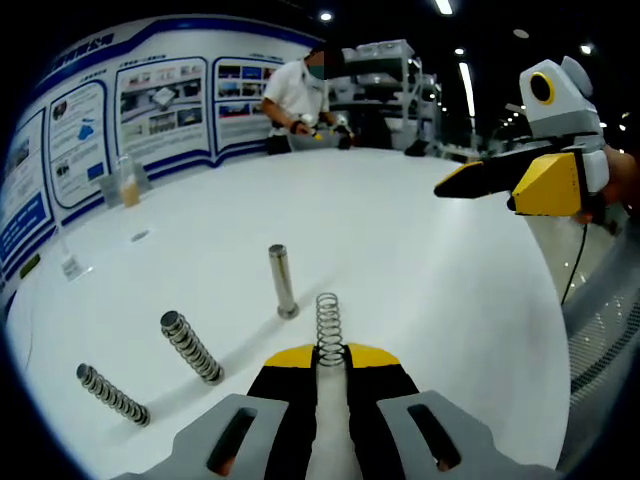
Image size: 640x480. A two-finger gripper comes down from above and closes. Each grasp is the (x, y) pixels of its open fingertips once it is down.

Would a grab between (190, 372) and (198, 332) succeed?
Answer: Yes

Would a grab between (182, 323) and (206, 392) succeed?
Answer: Yes

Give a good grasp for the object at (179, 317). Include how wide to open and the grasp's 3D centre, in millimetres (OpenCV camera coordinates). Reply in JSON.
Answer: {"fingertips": [[171, 370], [215, 334]], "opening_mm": 38, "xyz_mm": [-76, 62, 93]}

